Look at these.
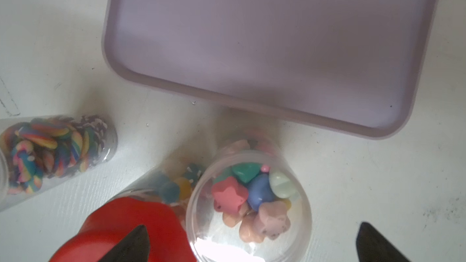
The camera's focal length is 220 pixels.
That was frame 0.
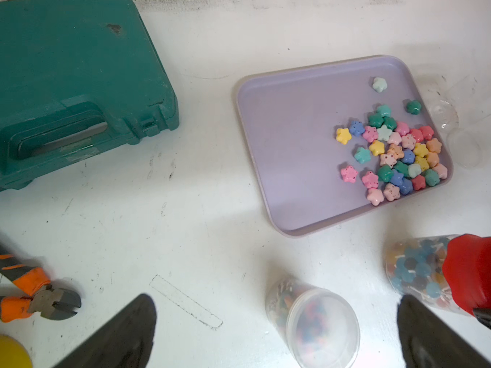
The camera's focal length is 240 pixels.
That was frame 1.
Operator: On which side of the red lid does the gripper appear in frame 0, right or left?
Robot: Right
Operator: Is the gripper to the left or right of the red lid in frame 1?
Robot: Left
